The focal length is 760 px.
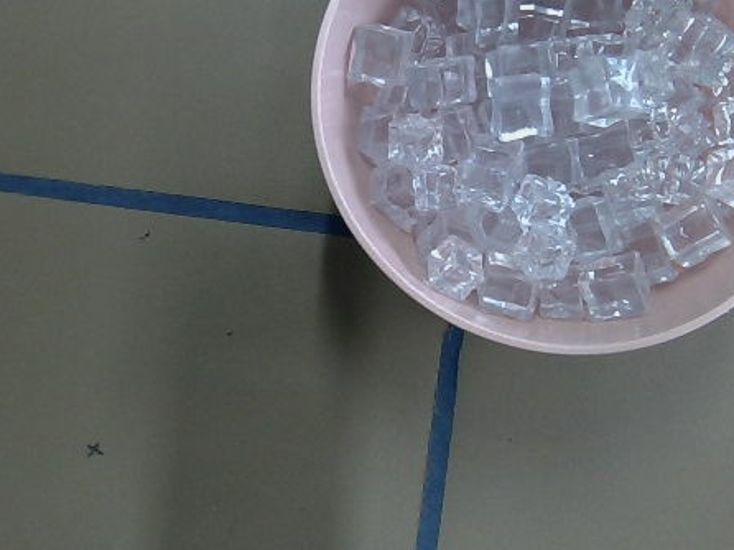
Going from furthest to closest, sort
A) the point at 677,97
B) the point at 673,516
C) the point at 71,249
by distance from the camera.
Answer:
the point at 71,249 > the point at 673,516 > the point at 677,97

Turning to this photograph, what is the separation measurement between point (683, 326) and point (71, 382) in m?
0.285

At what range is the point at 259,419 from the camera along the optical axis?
0.378m

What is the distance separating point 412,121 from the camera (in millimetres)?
323

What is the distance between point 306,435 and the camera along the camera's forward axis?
376 mm

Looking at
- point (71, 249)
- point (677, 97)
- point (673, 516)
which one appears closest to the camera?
point (677, 97)

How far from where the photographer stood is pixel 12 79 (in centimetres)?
39.8

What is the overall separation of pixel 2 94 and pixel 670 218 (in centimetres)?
33.3

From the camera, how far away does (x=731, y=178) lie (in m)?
0.310

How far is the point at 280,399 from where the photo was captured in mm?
378

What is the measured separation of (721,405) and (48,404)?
0.329 meters

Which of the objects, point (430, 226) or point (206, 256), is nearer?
point (430, 226)

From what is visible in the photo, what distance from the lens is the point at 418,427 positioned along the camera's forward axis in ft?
1.225

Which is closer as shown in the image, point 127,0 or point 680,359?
point 680,359

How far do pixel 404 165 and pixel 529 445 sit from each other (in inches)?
5.96

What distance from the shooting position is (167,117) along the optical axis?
15.42 inches

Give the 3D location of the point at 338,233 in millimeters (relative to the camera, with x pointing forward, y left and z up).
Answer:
(383, 14, 21)

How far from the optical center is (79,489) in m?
0.380

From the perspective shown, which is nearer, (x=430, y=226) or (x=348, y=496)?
(x=430, y=226)

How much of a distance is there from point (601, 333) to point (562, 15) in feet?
0.455

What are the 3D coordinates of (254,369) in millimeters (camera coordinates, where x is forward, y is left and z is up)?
(380, 55, -46)

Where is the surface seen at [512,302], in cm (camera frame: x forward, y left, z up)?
(30.5, -5.9, -1.1)

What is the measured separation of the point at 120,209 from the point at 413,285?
0.177 metres
